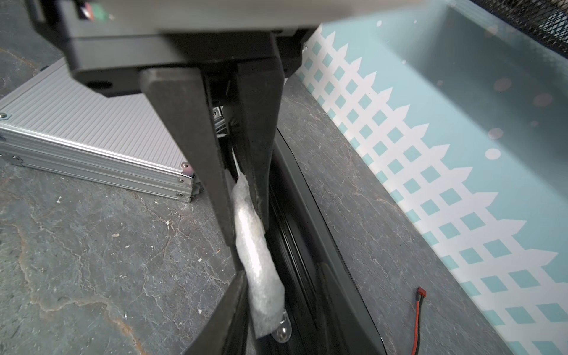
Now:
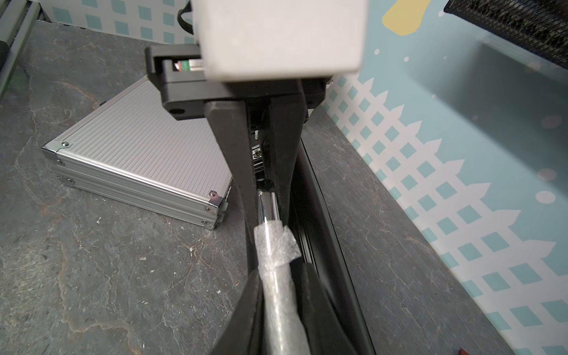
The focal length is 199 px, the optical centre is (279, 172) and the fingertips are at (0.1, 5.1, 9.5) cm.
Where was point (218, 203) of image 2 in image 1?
[192, 174]
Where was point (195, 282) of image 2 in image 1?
[174, 253]
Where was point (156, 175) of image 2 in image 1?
[119, 147]
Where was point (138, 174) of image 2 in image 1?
[98, 147]
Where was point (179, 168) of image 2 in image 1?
[146, 138]
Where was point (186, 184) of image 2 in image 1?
[155, 155]
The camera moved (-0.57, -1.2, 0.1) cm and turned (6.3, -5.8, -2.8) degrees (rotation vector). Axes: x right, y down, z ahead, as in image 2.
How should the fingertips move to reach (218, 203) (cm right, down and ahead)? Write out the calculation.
Same point in image 1: (192, 174)
Lens distortion: small, but non-square pixels can throw off triangulation
Depth: about 25.9 cm
Right of the camera: about -8.0 cm
Down from the camera: about 3.7 cm
From the fingertips = (right, down, depth) - fingertips = (-8.0, 3.7, 25.9) - (0.1, 5.1, 9.5) = (-8.1, -1.4, 16.4) cm
Would the fingertips close on that exact spot? no
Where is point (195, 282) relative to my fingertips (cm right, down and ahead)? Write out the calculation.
Same point in image 1: (174, 253)
Lens distortion: small, but non-square pixels can throw off triangulation
Depth: about 25.1 cm
Right of the camera: about -10.7 cm
Down from the camera: about 13.0 cm
From the fingertips = (right, down, depth) - fingertips = (-10.7, 13.0, 25.1) - (0.1, 5.1, 9.5) = (-10.8, 7.9, 15.6) cm
Would the fingertips close on that exact spot? no
